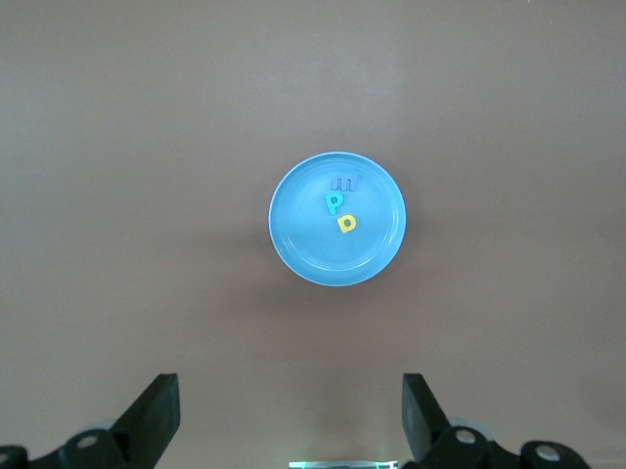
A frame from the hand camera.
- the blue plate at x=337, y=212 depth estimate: 21.9in
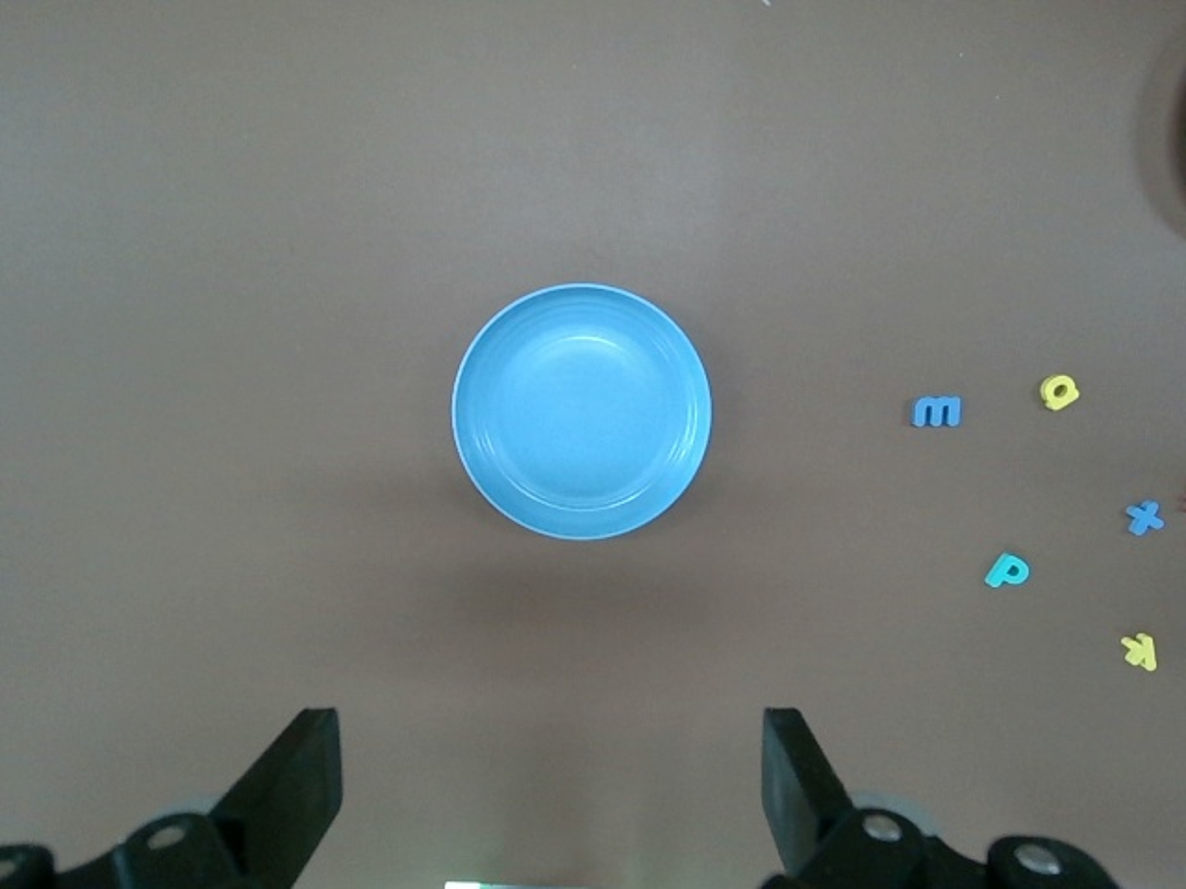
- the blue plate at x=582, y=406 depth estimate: 22.1in
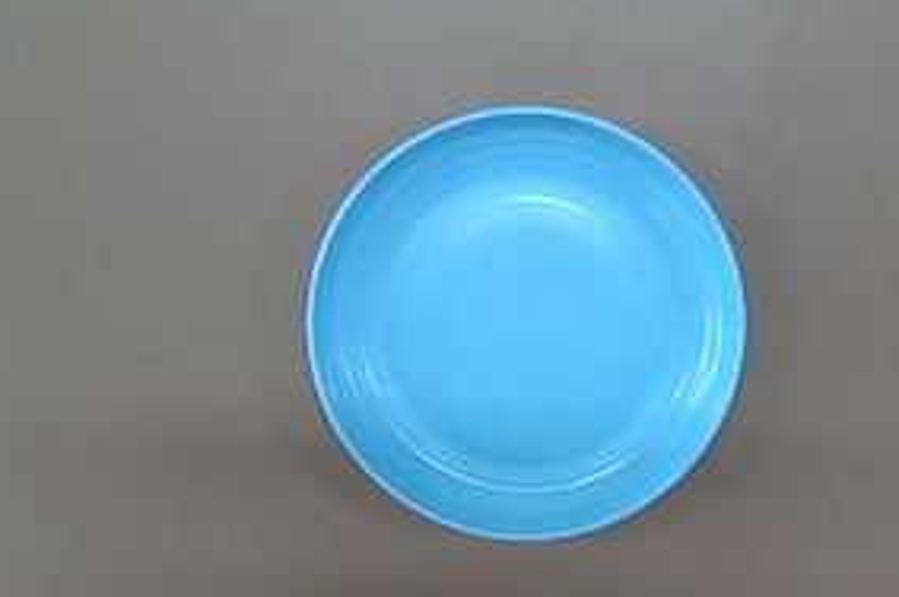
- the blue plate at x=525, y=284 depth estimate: 22.3in
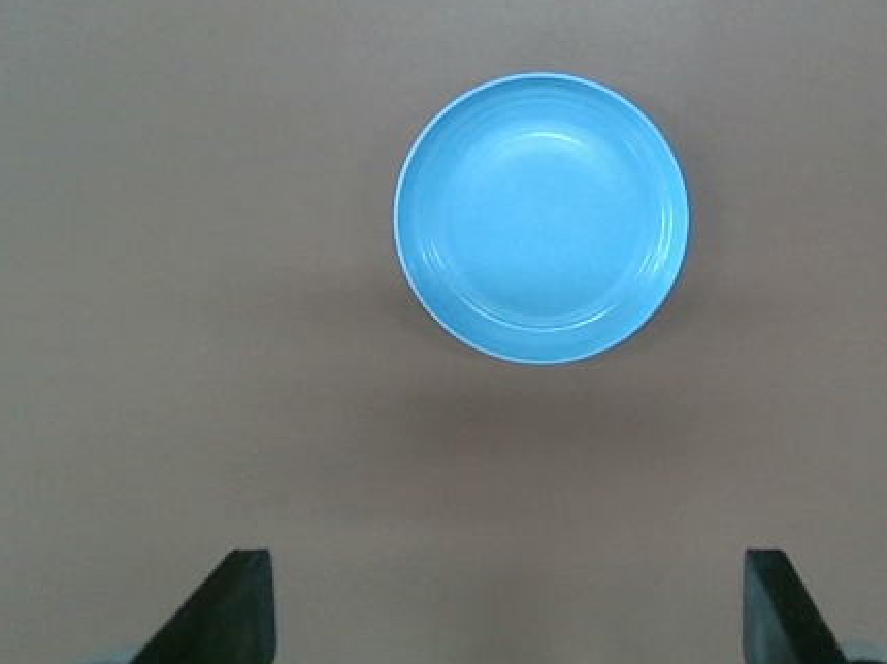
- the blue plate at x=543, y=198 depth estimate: 21.6in
